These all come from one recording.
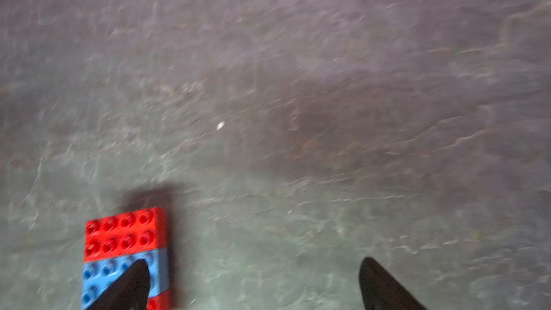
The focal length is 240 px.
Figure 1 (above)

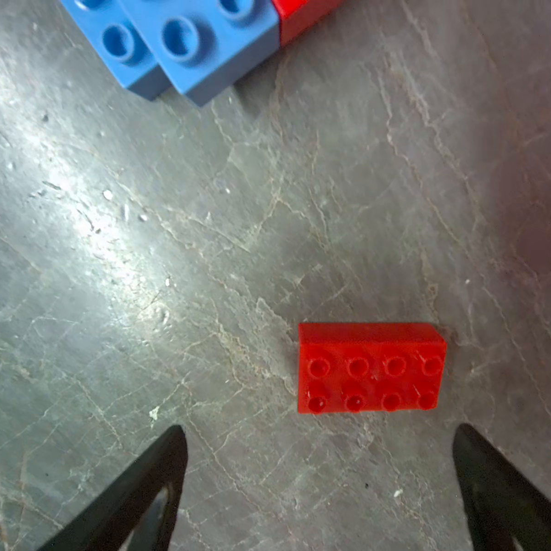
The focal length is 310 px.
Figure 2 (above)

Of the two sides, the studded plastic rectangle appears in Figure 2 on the right.
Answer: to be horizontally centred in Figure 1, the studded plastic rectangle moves right.
